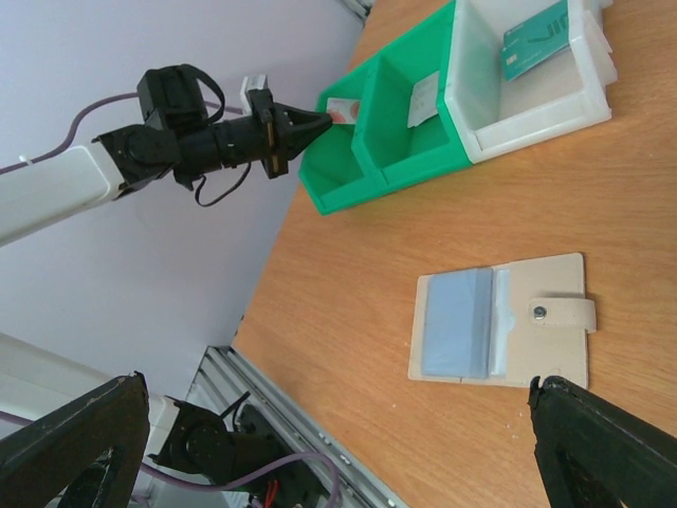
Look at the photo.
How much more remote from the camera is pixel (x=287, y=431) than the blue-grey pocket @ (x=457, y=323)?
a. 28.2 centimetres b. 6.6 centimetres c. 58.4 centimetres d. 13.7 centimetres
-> d. 13.7 centimetres
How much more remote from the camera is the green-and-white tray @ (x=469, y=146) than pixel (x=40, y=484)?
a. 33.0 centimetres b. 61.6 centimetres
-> a. 33.0 centimetres
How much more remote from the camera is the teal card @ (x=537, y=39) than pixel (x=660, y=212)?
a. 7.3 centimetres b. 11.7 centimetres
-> b. 11.7 centimetres
